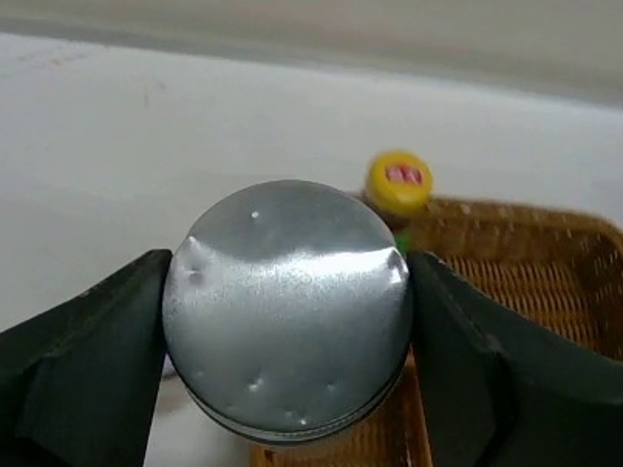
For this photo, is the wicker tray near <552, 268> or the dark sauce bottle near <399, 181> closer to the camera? Comparing how far the wicker tray near <552, 268> and the dark sauce bottle near <399, 181> are from the camera, the nearer is the dark sauce bottle.
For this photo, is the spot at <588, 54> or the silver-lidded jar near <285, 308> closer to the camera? Comparing how far the spot at <588, 54> and the silver-lidded jar near <285, 308> are from the camera, the nearer is the silver-lidded jar near <285, 308>.
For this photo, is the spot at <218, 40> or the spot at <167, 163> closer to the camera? Comparing how far the spot at <218, 40> and the spot at <167, 163> are from the camera, the nearer is the spot at <167, 163>.
